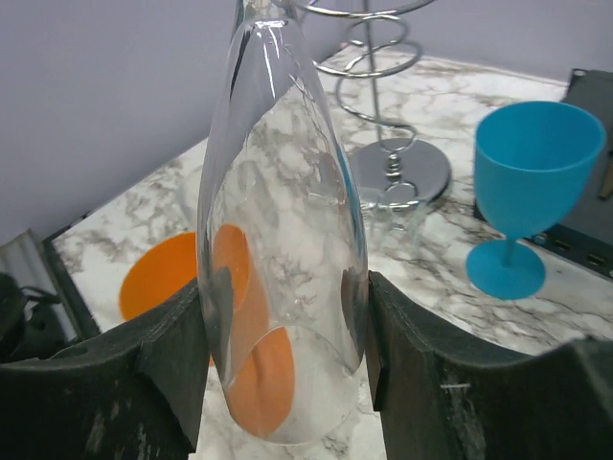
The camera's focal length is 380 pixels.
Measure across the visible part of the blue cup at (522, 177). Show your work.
Actual size ≈ 18.1 cm
Opposite edges: (475, 285), (556, 102)
Apparent size = √((556 - 475)² + (285 - 102)²) = 200 px
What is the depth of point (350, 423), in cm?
32.1
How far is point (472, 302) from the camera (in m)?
0.369
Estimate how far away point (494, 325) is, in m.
0.349
